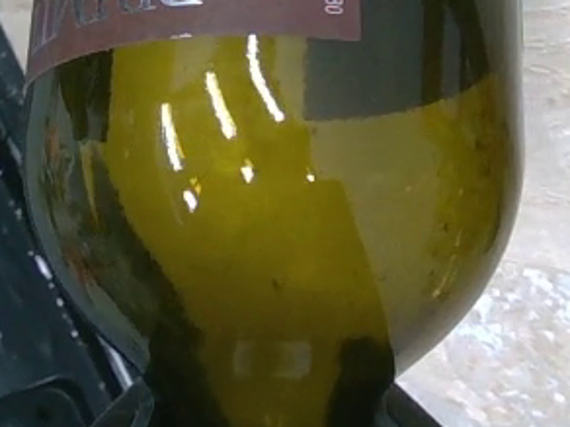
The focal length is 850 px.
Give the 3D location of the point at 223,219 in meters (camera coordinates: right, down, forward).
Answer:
(-0.007, 0.001, 0.097)

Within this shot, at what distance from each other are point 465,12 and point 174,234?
4.5 centimetres

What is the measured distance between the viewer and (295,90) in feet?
0.312

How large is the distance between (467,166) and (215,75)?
0.033m

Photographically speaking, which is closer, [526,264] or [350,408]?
[350,408]

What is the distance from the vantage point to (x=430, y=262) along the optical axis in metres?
0.104

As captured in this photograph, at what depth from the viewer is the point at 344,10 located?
96 mm

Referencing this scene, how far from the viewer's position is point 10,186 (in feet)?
1.099

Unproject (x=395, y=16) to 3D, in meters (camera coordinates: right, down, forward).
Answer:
(0.013, -0.023, 0.098)

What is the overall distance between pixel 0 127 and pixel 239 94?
0.261m

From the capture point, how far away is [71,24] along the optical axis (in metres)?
0.104

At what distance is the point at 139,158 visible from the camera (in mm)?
99

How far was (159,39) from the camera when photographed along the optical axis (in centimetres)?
9.7

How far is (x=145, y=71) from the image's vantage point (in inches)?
3.84

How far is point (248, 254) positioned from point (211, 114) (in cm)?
1.7

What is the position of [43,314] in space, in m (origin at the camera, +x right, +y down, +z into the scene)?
(-0.098, 0.041, 0.346)

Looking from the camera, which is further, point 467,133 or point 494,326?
point 494,326

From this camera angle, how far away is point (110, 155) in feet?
0.329

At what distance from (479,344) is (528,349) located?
1.8 centimetres

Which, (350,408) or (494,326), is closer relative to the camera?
(350,408)
